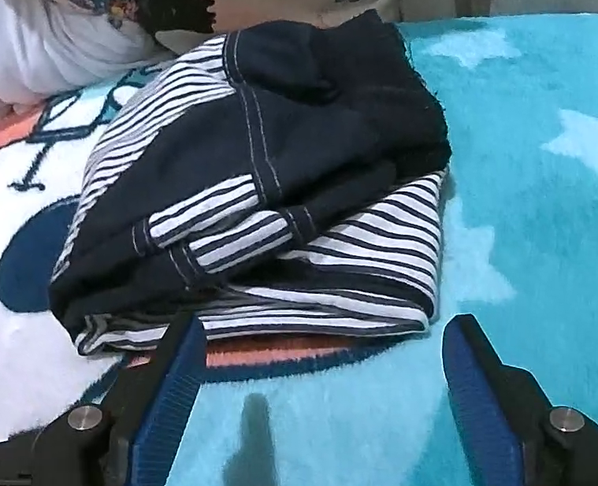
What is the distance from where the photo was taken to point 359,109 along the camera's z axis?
0.588ft

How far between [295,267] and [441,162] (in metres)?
0.07

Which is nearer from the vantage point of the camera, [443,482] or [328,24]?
[443,482]

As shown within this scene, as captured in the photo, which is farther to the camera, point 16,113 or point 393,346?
point 16,113

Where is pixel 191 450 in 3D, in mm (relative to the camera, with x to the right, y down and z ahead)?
(-36, 70, 149)

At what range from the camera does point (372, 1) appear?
314 mm

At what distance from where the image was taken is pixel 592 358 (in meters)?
0.13

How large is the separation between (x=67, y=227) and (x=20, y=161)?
137 millimetres

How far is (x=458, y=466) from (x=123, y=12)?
356 mm

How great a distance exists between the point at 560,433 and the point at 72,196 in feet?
0.94

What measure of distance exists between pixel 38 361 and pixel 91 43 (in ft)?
0.92

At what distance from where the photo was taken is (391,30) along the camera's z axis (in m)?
0.20

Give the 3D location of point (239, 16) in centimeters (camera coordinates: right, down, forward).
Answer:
(-4.2, -15.4, 30.7)

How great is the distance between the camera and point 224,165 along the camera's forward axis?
6.71 inches

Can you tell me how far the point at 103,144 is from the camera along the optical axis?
22.0cm

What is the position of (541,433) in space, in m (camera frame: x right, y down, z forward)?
(0.041, 0.034, 0.073)

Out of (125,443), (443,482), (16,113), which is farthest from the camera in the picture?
(16,113)

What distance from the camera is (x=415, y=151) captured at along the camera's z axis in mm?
174

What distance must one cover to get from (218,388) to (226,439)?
19 millimetres

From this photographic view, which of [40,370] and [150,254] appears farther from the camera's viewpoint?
[40,370]

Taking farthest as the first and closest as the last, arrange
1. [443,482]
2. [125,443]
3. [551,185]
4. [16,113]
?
[16,113], [551,185], [443,482], [125,443]

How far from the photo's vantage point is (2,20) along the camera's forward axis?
1.108 feet

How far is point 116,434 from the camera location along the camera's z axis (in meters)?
0.07
